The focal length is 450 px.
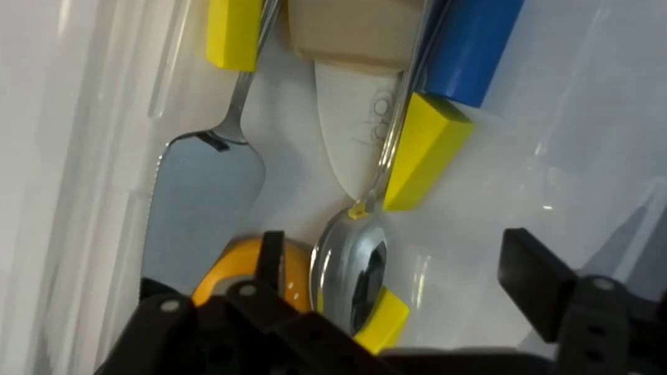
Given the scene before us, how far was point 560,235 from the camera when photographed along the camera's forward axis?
0.363 metres

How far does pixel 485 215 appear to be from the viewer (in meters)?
0.324

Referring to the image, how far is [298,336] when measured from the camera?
0.091 metres

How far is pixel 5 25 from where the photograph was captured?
175mm

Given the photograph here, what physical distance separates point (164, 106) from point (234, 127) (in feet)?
0.110

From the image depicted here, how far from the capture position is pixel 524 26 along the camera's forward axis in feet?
0.901

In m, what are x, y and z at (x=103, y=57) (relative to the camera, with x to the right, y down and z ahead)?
(-0.100, -0.057, 0.194)

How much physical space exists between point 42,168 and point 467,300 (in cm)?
29.3

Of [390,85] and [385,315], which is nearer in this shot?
[390,85]

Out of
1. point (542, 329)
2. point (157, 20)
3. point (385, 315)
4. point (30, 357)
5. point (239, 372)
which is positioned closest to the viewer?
point (239, 372)

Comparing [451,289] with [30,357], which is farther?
[451,289]

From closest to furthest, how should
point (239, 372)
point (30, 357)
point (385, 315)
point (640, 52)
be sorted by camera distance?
1. point (239, 372)
2. point (30, 357)
3. point (385, 315)
4. point (640, 52)

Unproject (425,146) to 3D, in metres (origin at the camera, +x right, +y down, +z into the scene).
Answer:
(0.049, -0.022, 0.247)

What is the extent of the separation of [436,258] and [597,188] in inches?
5.68

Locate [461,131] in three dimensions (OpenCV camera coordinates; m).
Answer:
(0.070, -0.031, 0.254)

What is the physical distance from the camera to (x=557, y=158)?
331 mm

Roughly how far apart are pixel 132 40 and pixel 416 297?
0.244 m

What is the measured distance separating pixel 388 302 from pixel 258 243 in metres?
0.101

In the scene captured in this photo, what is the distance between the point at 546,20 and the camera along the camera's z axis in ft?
0.920

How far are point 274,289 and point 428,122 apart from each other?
149 mm

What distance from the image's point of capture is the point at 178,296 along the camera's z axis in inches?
4.38

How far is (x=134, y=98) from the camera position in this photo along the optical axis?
204 mm

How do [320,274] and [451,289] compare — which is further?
[451,289]
